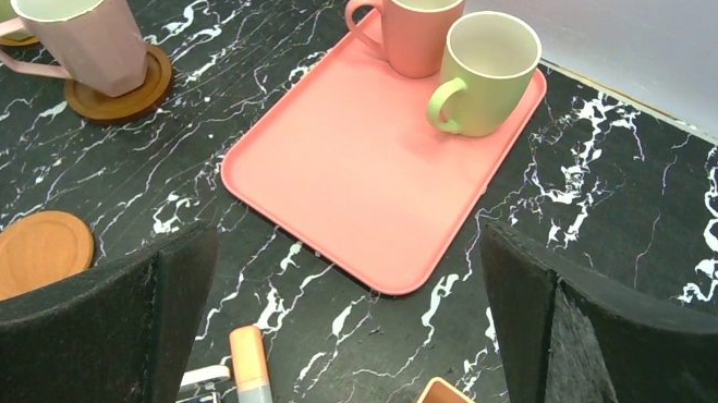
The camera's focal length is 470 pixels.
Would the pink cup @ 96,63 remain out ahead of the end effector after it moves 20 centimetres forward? Yes.
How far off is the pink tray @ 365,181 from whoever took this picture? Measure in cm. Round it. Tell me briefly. Close to 45 centimetres.
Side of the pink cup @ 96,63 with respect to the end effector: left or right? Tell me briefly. Left, that's it.
